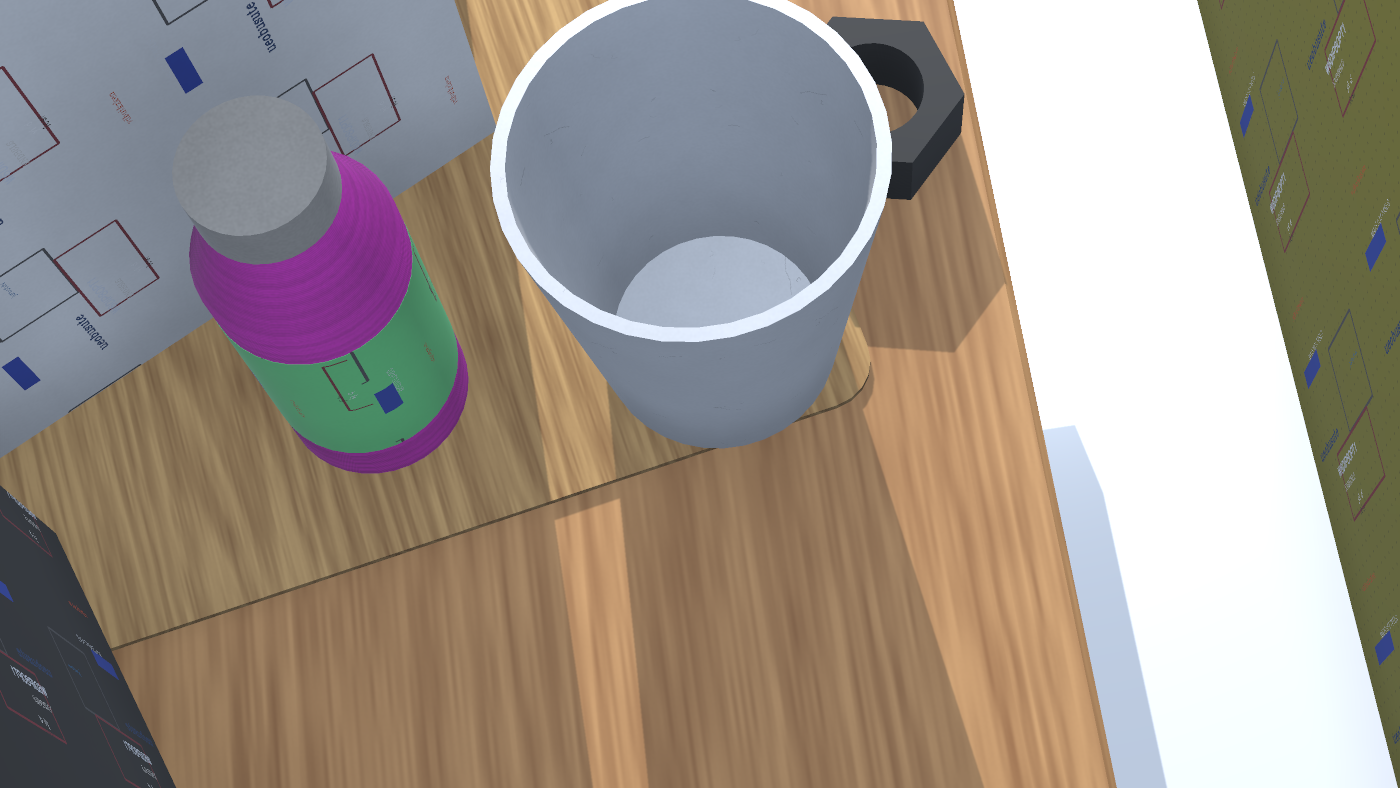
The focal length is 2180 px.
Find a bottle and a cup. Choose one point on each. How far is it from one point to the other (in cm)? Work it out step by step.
Bottle: pixel (318, 286), depth ≈ 43.2 cm
Cup: pixel (697, 203), depth ≈ 51.6 cm
Difference in the image plane ≈ 7.9 cm
Depth difference = 51.6 - 43.2 = 8.4 cm
Straight-line distance = √(difference in the image plane² + depth difference²) = √(7.9² + 8.4²) = 11.5 cm
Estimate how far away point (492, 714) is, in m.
0.497
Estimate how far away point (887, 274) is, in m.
0.529
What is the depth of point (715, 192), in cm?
51.2
